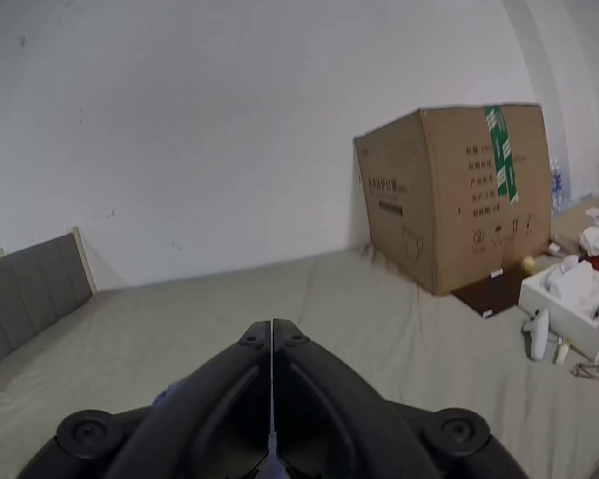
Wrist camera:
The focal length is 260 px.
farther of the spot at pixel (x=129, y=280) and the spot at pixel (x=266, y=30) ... the spot at pixel (x=129, y=280)
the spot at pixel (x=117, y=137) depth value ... 40.7 inches
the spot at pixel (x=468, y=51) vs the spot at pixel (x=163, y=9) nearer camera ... the spot at pixel (x=163, y=9)
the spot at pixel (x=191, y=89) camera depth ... 40.2 inches
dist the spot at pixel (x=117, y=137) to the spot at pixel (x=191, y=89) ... 18.0 inches
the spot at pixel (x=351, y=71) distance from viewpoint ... 41.9 inches
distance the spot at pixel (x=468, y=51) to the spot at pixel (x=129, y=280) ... 91.0 inches
